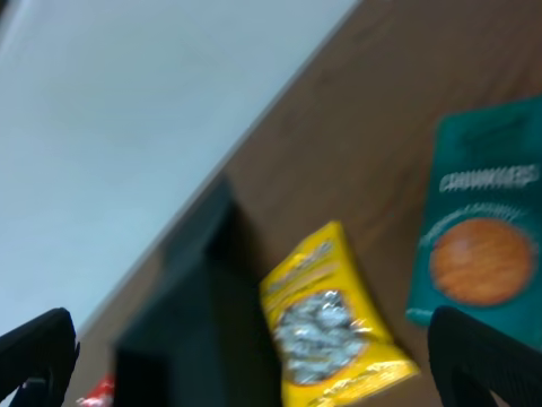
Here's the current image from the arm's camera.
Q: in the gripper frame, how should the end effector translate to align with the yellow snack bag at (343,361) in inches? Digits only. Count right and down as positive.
[2.9, 6.1]
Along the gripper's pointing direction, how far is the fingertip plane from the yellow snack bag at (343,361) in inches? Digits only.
5.2
